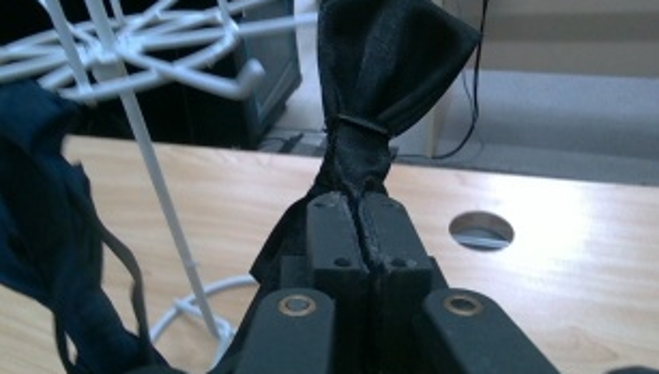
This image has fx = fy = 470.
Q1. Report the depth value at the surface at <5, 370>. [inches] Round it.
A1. About 12 in

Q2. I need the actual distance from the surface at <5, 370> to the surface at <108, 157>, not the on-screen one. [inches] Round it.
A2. About 11 in

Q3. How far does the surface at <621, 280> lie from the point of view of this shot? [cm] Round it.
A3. About 32 cm

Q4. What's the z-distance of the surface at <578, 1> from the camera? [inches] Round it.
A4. About 49 in

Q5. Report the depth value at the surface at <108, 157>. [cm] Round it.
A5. About 52 cm

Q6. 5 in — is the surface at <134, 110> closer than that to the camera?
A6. No

